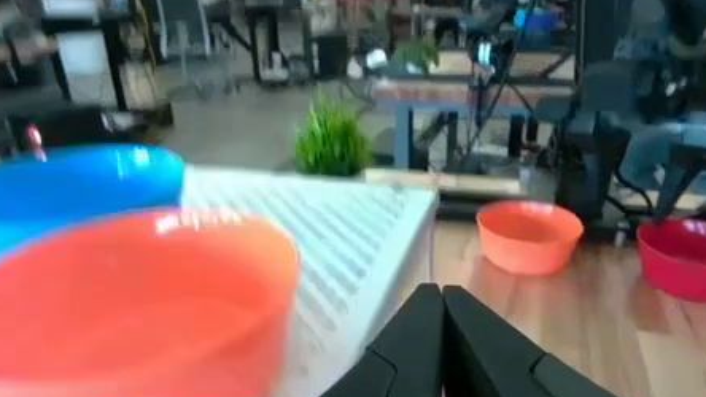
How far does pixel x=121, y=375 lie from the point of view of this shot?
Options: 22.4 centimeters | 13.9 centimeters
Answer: 13.9 centimeters
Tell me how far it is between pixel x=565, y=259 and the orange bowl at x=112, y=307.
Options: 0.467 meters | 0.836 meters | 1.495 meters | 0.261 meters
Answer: 0.467 meters
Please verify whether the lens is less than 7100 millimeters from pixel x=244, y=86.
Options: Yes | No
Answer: Yes
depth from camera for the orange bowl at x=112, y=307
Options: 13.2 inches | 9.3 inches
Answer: 9.3 inches
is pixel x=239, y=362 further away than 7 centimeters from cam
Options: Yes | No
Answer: Yes
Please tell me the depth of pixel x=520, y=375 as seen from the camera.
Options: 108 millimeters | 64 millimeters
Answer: 64 millimeters
